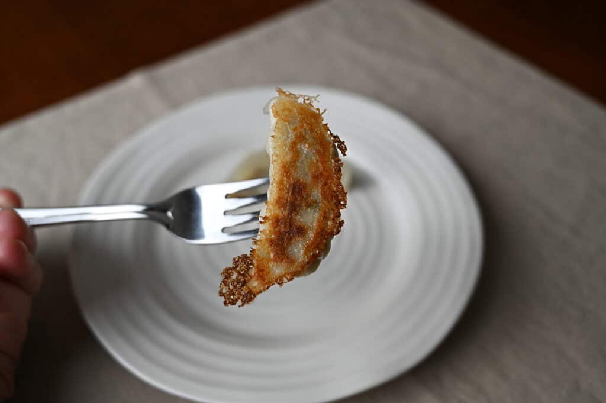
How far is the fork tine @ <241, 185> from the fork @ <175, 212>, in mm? about 32 millimetres
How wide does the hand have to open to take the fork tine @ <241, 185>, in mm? about 4 millimetres
